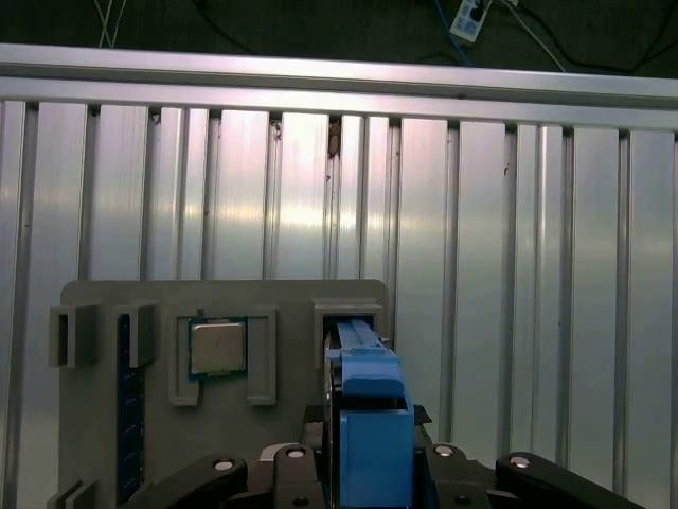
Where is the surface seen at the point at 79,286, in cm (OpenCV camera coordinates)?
(-16.1, 1.7, 26.2)

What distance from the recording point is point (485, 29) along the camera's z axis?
114.5 cm

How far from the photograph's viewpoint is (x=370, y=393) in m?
0.122

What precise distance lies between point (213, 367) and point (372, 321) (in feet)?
0.332

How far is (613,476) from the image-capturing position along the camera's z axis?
28.2 cm

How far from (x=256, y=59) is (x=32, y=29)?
1.234 metres

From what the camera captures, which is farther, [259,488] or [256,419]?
[256,419]

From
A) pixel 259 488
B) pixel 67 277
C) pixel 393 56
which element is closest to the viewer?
pixel 259 488

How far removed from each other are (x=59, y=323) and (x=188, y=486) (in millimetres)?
192

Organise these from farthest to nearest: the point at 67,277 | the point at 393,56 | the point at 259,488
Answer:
the point at 393,56
the point at 67,277
the point at 259,488

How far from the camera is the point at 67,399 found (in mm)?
261

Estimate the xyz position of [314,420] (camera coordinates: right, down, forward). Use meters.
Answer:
(-0.008, 0.056, 0.147)

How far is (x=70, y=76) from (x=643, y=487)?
1.559 ft

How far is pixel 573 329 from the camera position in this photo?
11.11 inches

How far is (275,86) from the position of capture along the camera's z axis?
0.288m

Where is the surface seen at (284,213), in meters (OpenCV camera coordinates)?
(-0.034, -0.030, 0.278)

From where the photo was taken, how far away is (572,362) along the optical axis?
0.921ft

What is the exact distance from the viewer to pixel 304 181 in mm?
279

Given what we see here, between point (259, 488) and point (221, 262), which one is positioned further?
point (221, 262)

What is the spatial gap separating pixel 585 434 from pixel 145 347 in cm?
29.1

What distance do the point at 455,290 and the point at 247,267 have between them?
0.138 m

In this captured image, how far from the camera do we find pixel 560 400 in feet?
0.924

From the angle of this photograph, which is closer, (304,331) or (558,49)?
(304,331)
